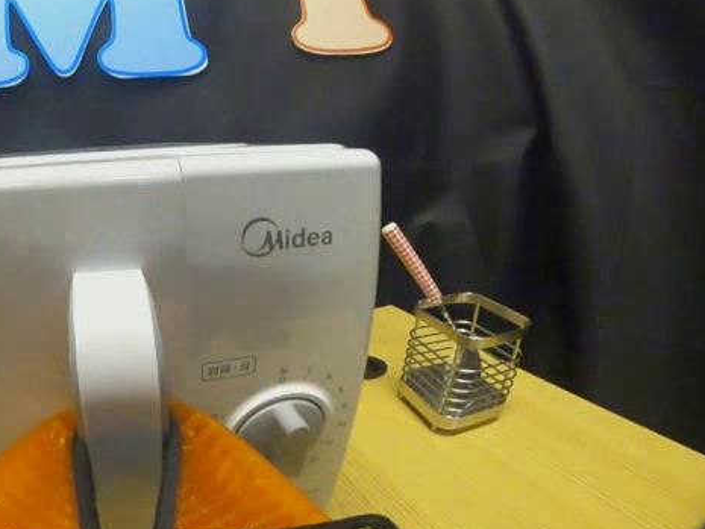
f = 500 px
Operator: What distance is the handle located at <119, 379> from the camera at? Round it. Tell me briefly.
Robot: I'd estimate 0.10 m.
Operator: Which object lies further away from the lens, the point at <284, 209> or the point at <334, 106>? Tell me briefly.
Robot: The point at <334, 106> is deeper.
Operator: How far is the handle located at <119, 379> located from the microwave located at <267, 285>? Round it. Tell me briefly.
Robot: 0.06 m
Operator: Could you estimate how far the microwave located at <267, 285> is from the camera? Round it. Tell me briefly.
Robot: Somewhere near 0.15 m.
